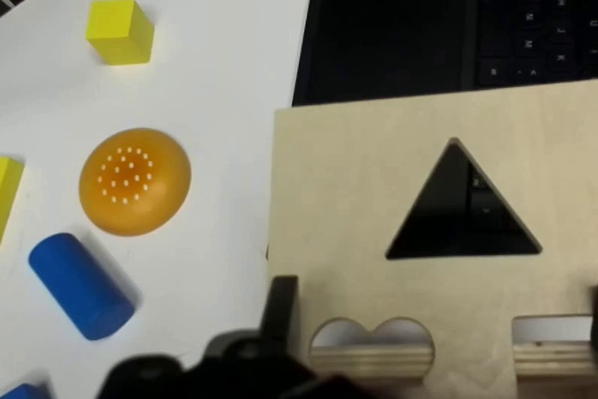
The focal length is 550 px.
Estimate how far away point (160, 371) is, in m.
0.106
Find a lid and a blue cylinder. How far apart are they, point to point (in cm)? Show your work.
Lid: at (349, 209), depth ≈ 17.8 cm
Blue cylinder: at (82, 284), depth ≈ 30.3 cm
Gap in the image plane ≈ 15.0 cm
Depth gap = 30.3 − 17.8 = 12.5 cm
Distance = √(gap in the image plane² + depth gap²) = √(15.0² + 12.5²) = 19.5 cm
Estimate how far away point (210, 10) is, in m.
0.380
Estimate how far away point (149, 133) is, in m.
0.346
